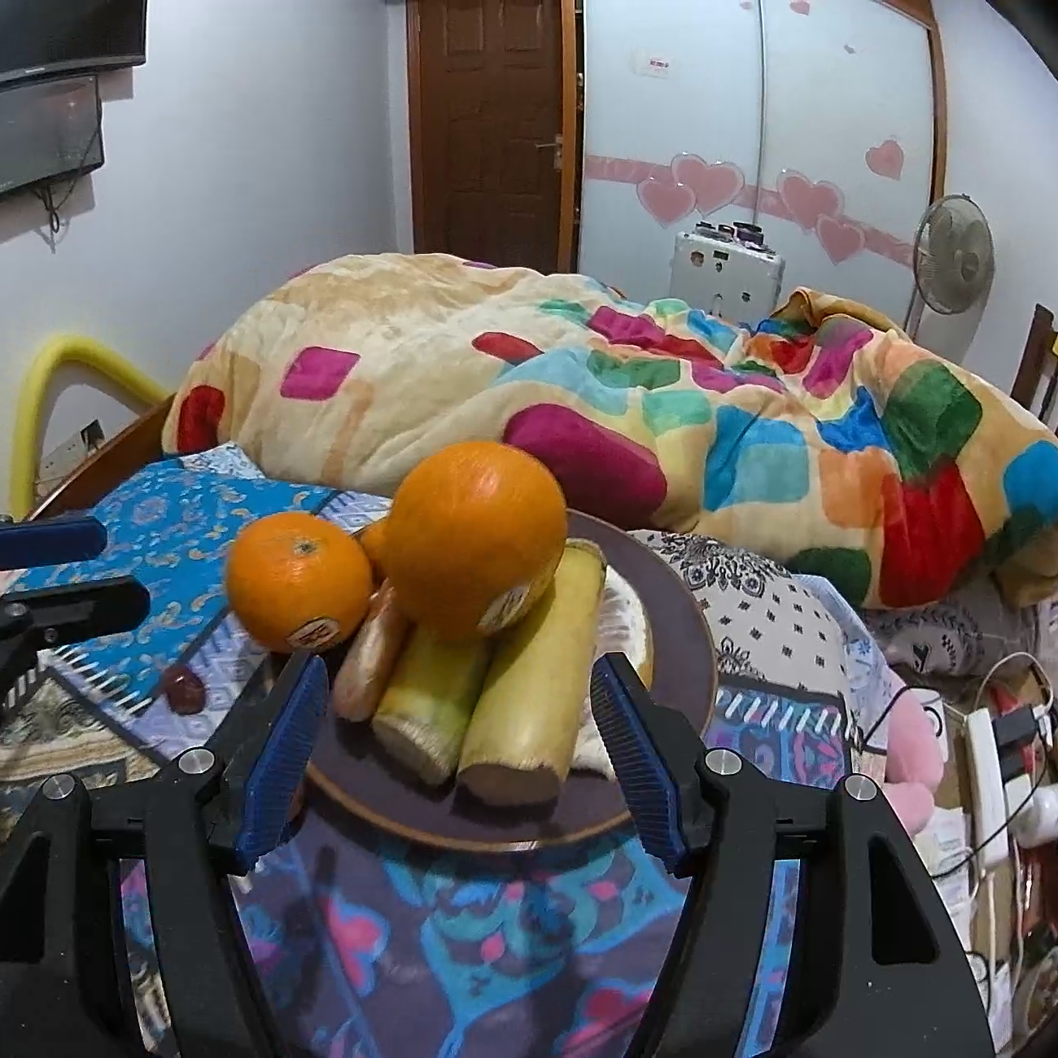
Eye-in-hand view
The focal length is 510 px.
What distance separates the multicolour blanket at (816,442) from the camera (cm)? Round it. Maybe 44 cm.
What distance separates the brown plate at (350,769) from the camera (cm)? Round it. Maybe 17 cm.
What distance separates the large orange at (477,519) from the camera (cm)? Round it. Maybe 15 cm.
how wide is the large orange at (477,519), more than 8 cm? No
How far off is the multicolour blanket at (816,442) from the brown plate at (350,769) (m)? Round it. approx 0.54 m
